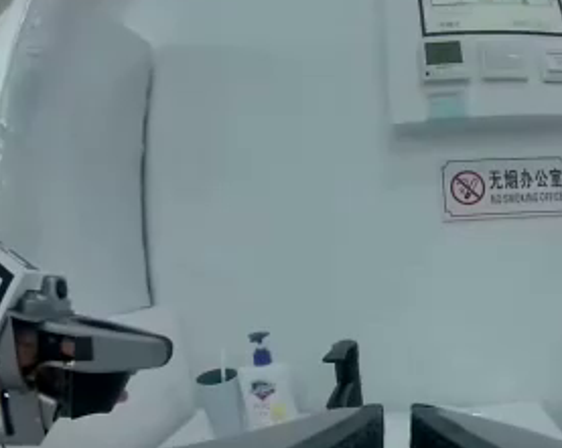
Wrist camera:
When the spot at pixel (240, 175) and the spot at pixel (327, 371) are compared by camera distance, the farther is the spot at pixel (240, 175).
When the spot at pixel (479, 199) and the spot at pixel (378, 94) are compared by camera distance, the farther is the spot at pixel (378, 94).
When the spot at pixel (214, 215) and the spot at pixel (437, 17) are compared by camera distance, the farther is the spot at pixel (214, 215).
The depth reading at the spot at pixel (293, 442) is 7.5 centimetres.
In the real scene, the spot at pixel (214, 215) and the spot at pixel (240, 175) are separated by 10.4 centimetres, point to point.
